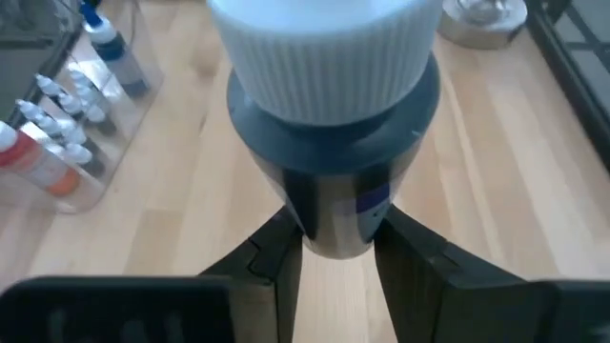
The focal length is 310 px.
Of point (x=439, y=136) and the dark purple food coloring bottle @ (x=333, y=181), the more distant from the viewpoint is point (x=439, y=136).
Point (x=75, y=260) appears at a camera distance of 0.307 m.
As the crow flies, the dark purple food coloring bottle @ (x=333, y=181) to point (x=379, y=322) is 0.268 m.
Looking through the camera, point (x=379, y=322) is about 0.275 m away.
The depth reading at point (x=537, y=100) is 0.408 m.
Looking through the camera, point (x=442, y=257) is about 0.067 m away.
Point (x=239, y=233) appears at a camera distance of 0.319 m.
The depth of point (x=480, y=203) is 0.333 m.
